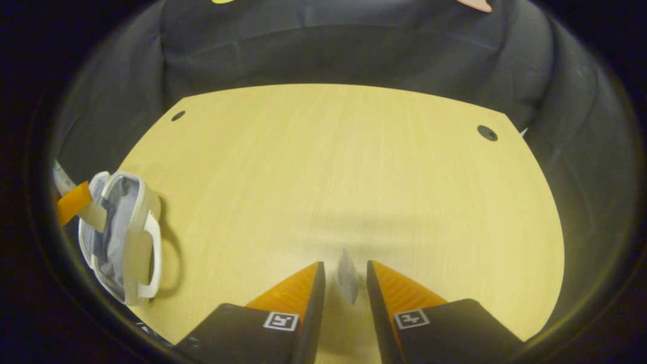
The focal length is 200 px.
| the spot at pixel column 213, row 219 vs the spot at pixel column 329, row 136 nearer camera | spot at pixel column 213, row 219 |
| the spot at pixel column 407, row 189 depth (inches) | 9.8 |
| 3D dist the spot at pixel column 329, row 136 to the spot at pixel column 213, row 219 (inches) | 9.6 |
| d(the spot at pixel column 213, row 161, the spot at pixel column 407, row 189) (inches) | 13.4 |
